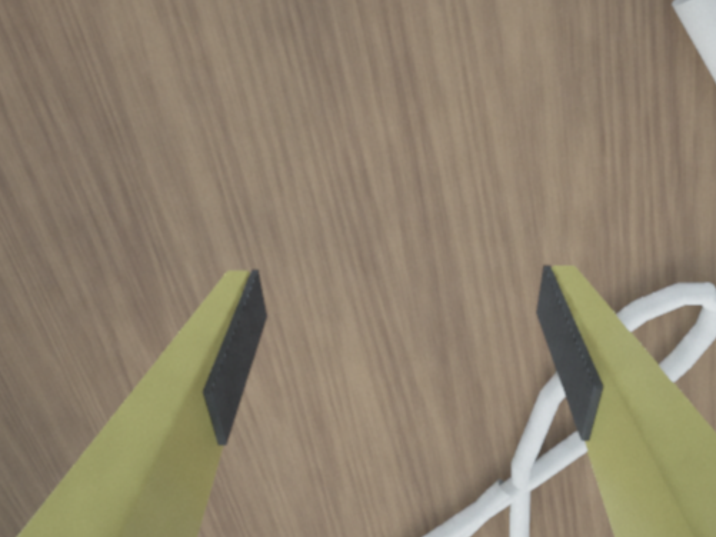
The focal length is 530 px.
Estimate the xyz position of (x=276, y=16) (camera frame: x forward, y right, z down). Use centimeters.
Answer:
(11.5, -1.8, -5.5)

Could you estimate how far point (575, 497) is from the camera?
16.7cm

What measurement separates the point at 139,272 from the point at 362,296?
5.7 centimetres

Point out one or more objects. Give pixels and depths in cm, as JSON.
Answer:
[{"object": "plug", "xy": [713, 20], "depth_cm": 10.4}]

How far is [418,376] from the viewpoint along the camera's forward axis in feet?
0.49

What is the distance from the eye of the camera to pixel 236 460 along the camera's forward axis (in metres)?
0.16

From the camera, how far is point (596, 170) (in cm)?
12.6

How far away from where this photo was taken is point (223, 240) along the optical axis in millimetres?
136

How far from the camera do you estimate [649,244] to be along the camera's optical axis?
13.3cm

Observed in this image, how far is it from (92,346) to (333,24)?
10.4cm

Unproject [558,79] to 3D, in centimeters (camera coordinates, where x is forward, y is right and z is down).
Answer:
(11.8, 4.6, -4.4)

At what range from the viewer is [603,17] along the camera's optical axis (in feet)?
0.37

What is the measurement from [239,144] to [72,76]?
0.04 metres

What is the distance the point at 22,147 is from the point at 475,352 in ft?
0.40

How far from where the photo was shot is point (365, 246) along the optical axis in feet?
0.45
